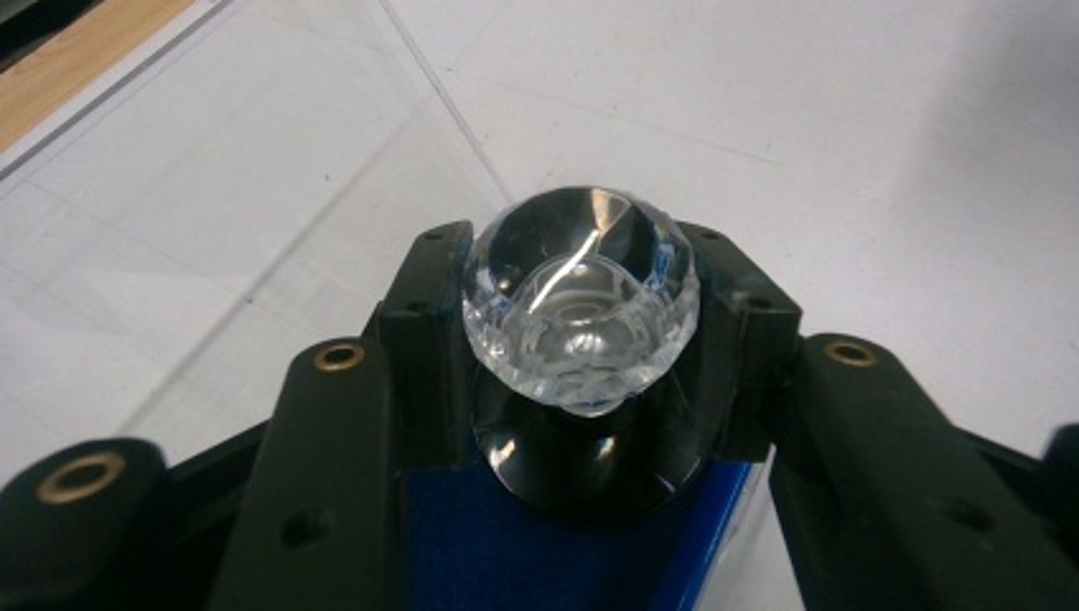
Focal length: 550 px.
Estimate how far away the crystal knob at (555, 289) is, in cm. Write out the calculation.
Physical size ≈ 3.8 cm
Edges: (468, 260), (690, 334)
Size in pixels = sqrt((690 - 468)^2 + (334 - 260)^2) = 234 px
Distance = focal length * physical size / size in pixels = 550 * 3.8 / 234 = 8.9 cm
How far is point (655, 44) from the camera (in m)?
0.218
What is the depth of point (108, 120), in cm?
23.1
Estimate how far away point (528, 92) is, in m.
0.212
